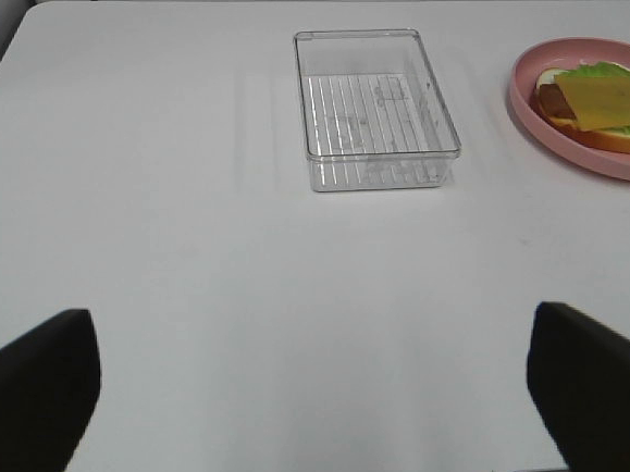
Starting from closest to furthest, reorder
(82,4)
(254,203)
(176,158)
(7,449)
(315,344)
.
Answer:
(7,449) < (315,344) < (254,203) < (176,158) < (82,4)

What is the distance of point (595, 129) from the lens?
0.498 meters

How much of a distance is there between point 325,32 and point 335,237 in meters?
0.237

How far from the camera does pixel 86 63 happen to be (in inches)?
22.87

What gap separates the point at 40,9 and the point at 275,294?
19.58 inches

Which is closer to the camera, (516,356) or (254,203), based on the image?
(516,356)

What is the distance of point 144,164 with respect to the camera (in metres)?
0.492

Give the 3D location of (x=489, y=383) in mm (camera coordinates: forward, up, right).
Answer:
(377, -100, 119)

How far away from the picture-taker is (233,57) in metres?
0.598

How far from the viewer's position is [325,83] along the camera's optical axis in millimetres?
578

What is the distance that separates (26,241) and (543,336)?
0.425 meters

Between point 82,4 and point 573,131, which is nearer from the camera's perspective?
point 573,131

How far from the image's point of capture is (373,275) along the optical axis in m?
0.427

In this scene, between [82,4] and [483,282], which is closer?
[483,282]

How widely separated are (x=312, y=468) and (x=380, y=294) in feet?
0.439

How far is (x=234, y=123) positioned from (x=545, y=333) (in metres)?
0.455

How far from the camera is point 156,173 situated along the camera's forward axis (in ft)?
1.594

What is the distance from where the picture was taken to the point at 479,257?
0.442 m

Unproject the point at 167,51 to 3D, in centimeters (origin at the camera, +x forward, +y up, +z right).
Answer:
(60.0, 20.9, -16.8)

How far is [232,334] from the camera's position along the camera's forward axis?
1.289 ft

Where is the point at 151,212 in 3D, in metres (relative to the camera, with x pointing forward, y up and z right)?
(0.458, 0.020, -0.139)

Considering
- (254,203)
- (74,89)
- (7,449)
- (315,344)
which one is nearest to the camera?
(7,449)

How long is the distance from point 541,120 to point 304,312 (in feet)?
0.978
